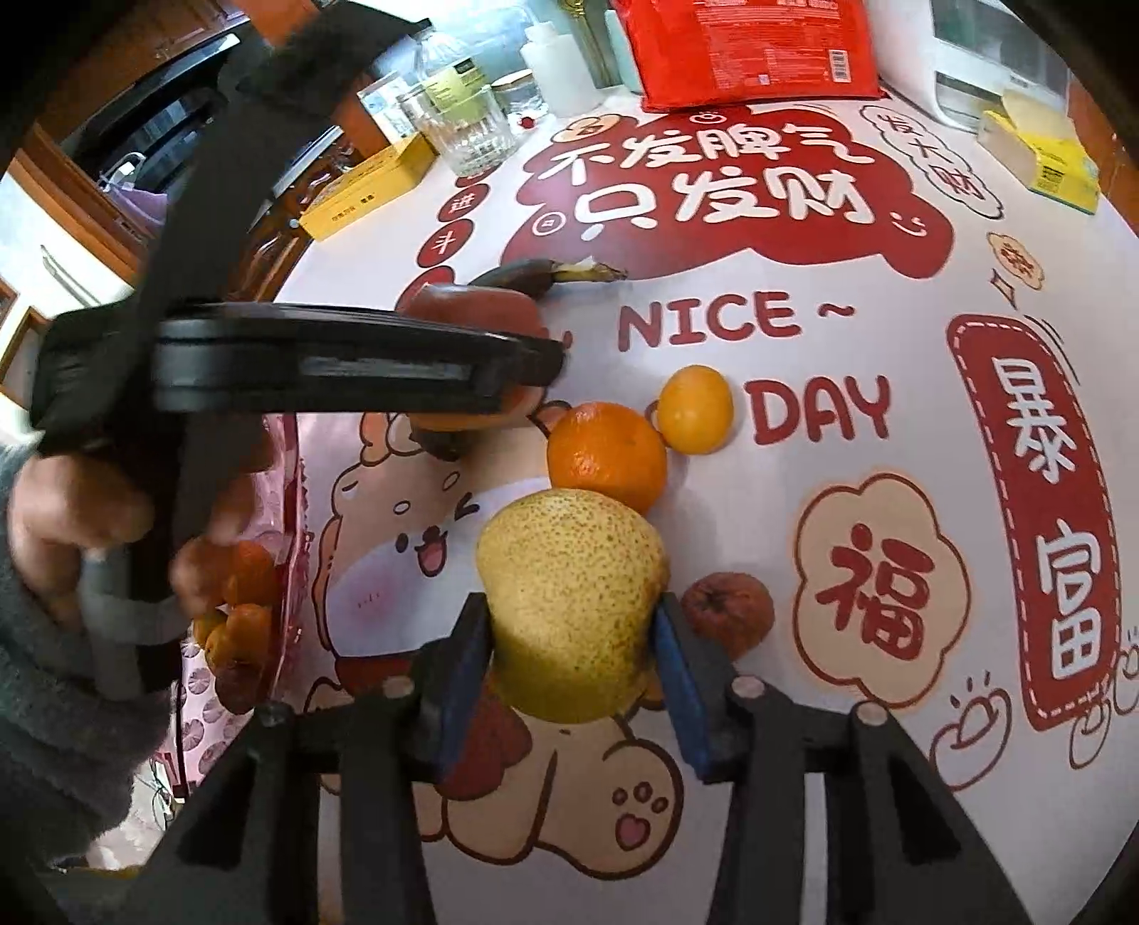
**What's the grasp width for the yellow pear at (571, 566)? Reply in plain English.**
The width of the yellow pear at (571, 566) is 4.5 centimeters.

